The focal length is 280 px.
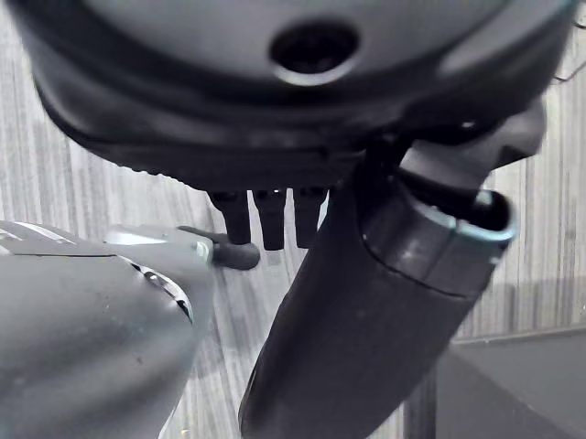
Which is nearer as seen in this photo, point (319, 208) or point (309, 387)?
point (309, 387)

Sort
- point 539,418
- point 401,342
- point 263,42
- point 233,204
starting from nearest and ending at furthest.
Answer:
point 263,42, point 401,342, point 233,204, point 539,418

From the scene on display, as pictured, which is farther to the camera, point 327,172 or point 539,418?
point 539,418

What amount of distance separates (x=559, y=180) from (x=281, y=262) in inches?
30.07

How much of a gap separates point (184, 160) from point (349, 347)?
6.4 centimetres

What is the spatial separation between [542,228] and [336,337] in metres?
0.914

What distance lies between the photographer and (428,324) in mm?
68

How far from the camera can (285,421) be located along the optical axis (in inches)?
3.45

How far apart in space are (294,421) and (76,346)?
4.24 inches

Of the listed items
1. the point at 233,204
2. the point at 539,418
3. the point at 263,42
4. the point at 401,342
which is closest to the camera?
the point at 263,42

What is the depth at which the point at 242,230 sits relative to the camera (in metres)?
0.146

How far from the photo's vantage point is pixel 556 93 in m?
0.705

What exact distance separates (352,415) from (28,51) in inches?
4.49

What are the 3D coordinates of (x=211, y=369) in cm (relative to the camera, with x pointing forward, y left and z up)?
(66.0, 22.9, -33.2)

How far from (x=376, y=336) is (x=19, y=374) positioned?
127mm

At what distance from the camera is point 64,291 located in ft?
0.442

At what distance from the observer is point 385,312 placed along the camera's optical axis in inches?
2.67

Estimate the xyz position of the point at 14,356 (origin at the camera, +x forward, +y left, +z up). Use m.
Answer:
(0.099, 0.107, -0.046)

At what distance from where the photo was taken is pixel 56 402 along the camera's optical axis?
10.7 centimetres

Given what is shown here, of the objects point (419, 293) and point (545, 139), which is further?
point (545, 139)

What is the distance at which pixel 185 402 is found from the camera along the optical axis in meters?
0.664

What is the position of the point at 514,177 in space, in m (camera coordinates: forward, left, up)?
(0.718, -0.535, 0.136)

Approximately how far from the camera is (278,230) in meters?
0.176
